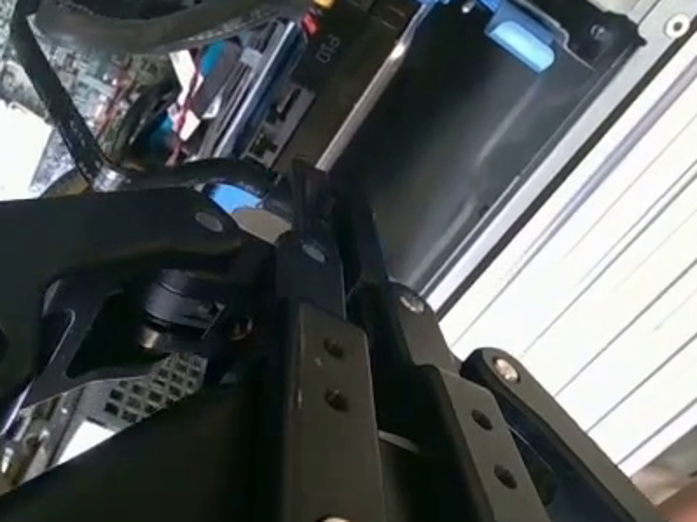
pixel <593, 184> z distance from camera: 0.36 meters
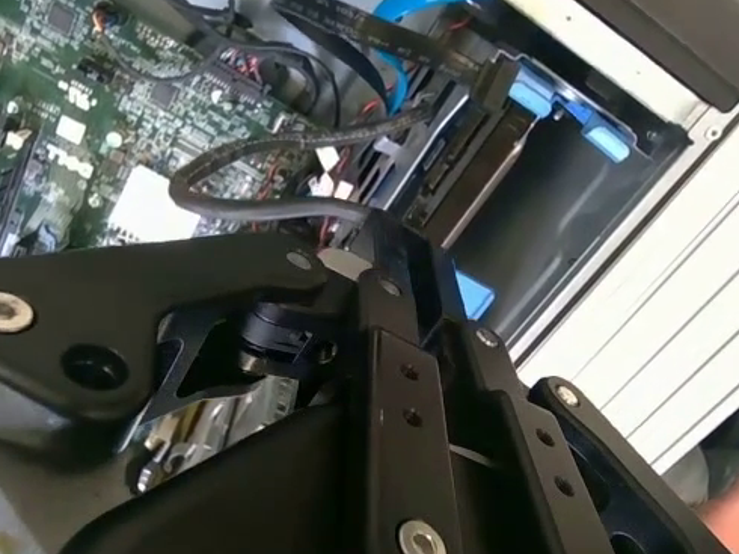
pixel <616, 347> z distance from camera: 0.43 meters
